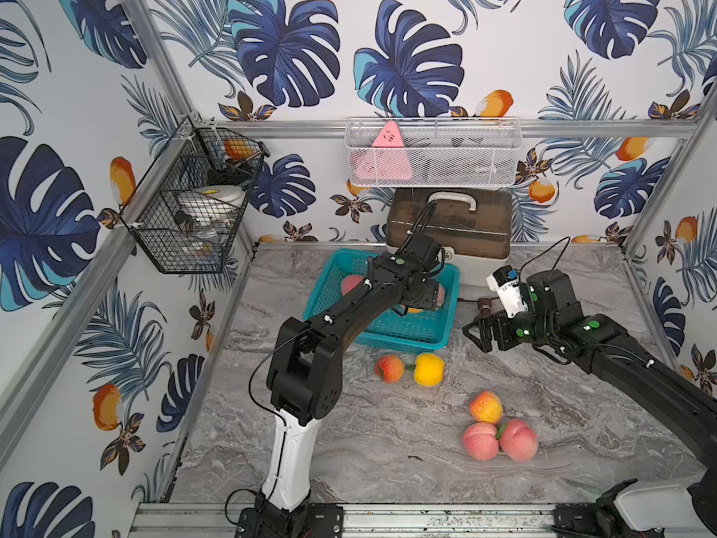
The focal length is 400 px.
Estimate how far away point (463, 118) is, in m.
0.960
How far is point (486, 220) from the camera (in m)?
1.029
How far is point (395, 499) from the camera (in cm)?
79.6
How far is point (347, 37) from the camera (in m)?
0.818
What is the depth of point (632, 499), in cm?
61.8
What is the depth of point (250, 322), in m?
1.062
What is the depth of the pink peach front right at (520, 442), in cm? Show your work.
Real span: about 7.9 cm
Opposite edges: (505, 428), (534, 457)
Apparent span = sqrt((534 - 505)^2 + (457 - 428)^2) = 41 px
Depth = focal length * real span / apparent span = 400 * 7.9 / 41 = 77.1 cm
